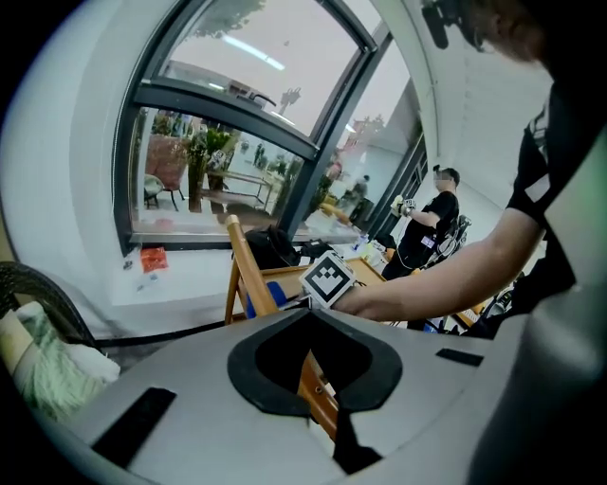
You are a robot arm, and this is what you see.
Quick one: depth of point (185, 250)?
Approximately 605 millimeters
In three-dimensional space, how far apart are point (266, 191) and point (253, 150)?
Approximately 255 millimeters
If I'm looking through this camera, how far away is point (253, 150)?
Approximately 629 millimeters
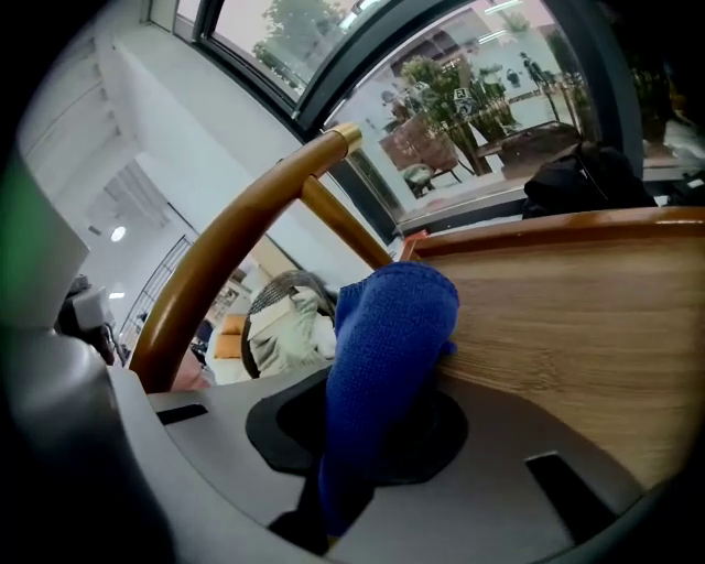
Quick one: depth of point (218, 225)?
Approximately 70 millimeters
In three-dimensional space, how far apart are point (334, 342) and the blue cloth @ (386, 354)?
Approximately 503 millimeters
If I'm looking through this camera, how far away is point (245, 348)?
Approximately 670 millimeters
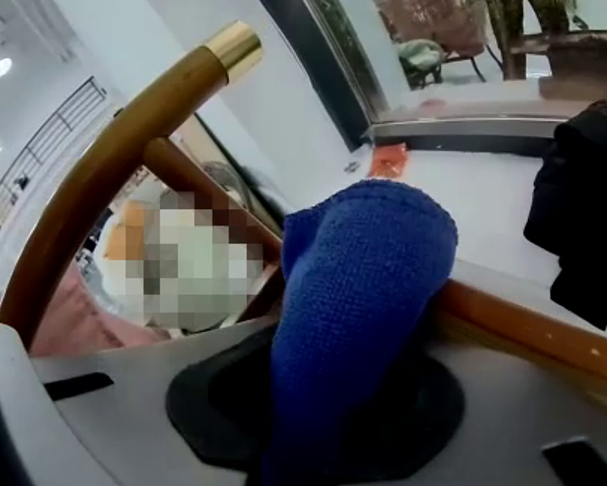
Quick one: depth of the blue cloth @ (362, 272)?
Approximately 59 millimeters
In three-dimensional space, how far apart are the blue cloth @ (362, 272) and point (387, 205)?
Approximately 20 millimeters
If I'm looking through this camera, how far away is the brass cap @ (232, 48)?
Approximately 90 millimeters
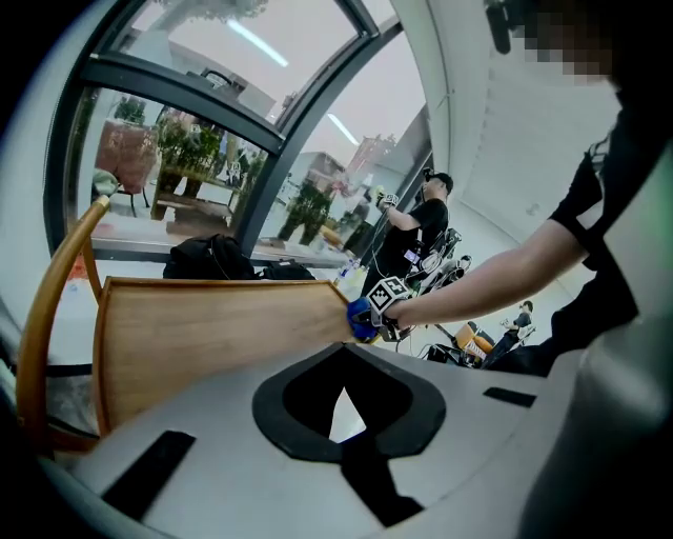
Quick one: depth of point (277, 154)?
Approximately 591 millimeters
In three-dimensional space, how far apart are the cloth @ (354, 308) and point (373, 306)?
Approximately 115 millimeters
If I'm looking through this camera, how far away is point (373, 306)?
Approximately 402 millimeters
